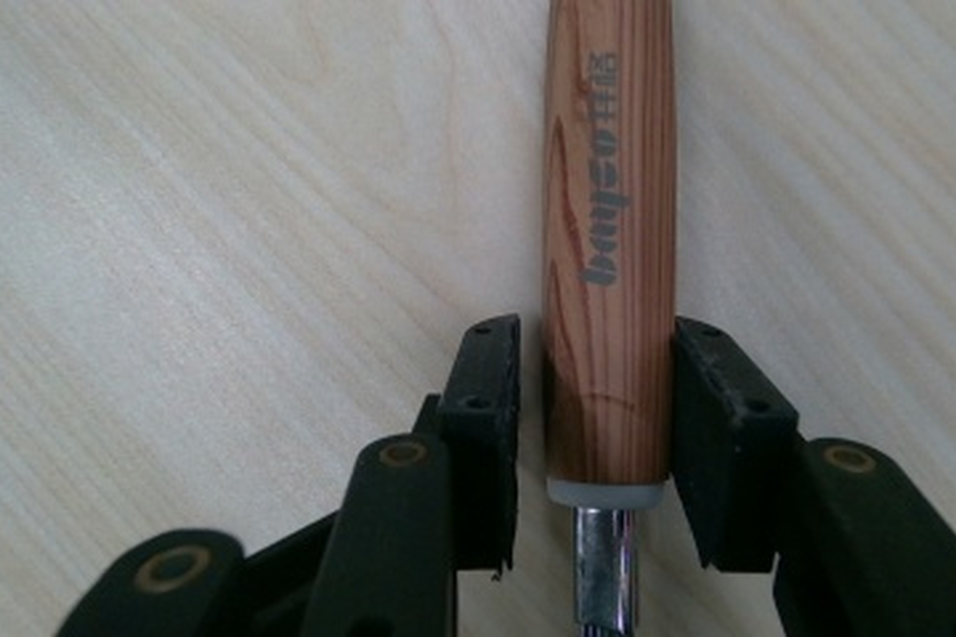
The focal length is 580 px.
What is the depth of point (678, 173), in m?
0.117
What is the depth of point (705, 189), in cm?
11.7
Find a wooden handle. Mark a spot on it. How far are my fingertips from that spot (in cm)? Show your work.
Where the fingertips would meet: at (578, 352), depth ≈ 11.2 cm
Wooden handle: at (609, 80), depth ≈ 8.6 cm
Ahead = object depth - fingertip depth = 8.6 - 11.2 = -2.6 cm
Right of the fingertips ≈ 0.3 cm
Down from the fingertips ≈ -4.2 cm
Total distance = √(ahead² + right² + down²) = √((-2.6)² + 0.3² + (-4.2)²) = 4.9 cm
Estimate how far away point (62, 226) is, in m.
0.108
